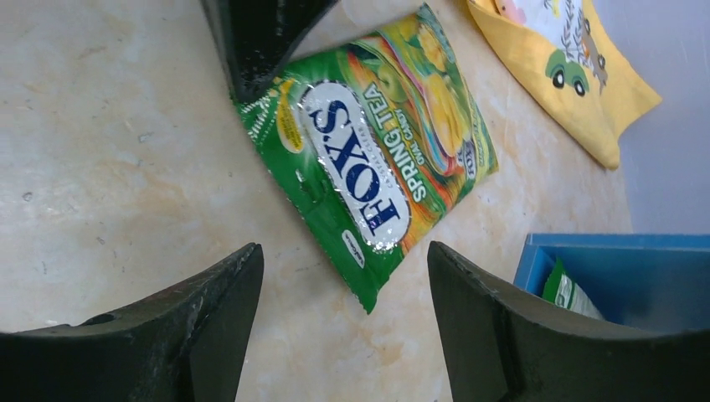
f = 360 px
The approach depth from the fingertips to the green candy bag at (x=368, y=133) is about 3.0 inches.
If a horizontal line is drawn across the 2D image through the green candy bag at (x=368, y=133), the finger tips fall below it.
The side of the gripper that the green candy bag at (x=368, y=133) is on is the right.
